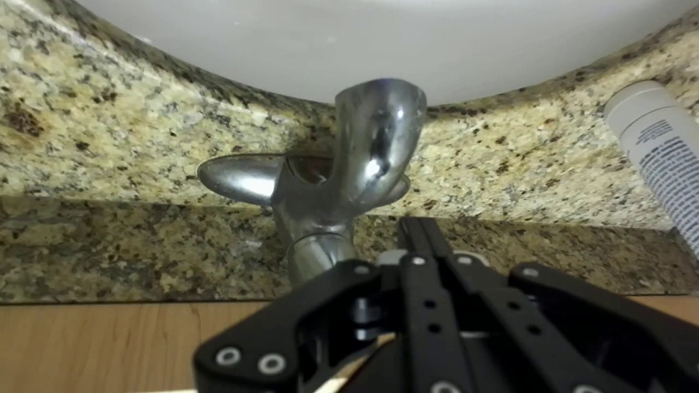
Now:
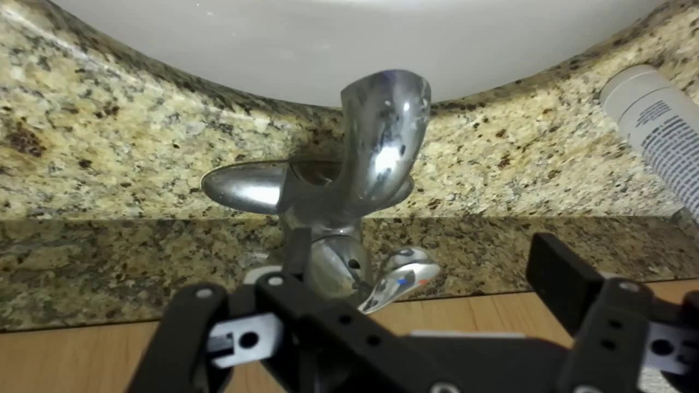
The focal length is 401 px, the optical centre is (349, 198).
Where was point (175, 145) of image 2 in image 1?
[172, 133]
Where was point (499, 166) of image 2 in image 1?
[497, 171]
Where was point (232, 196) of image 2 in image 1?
[227, 186]
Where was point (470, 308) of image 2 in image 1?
hidden
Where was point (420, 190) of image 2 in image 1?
[416, 190]
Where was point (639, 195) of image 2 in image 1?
[637, 208]
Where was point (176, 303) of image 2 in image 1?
on the gripper
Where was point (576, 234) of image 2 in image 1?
[571, 243]
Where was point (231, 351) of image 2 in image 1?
on the gripper
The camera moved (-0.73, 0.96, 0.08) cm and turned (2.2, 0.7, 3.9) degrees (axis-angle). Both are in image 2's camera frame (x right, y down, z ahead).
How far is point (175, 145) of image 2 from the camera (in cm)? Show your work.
In image 1: (172, 133)
Lens distortion: small
Without the rotation = (172, 133) rotated by (-2.2, -0.7, -3.9) degrees = (164, 161)
Parallax in y = 161 - 145 = 16 px
Pixels from centre = 161 - 198 = -37 px
Depth = (focal length × move down - pixels from centre × move ahead) / parallax = (401 × 0.96 - (-37) × 0.08) / 16 = (384.96 - (-2.96)) / 16 = 387.92 / 16 = 24.2 cm
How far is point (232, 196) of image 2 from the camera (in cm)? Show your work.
In image 1: (227, 186)
Lens distortion: small
Without the rotation = (227, 186) rotated by (-2.2, -0.7, -3.9) degrees = (222, 210)
Parallax in y = 210 - 196 = 14 px
Pixels from centre = 210 - 198 = 12 px
Depth = (focal length × move down - pixels from centre × move ahead) / parallax = (401 × 0.96 - 12 × 0.08) / 14 = (384.96 - 0.96) / 14 = 384 / 14 = 27.4 cm
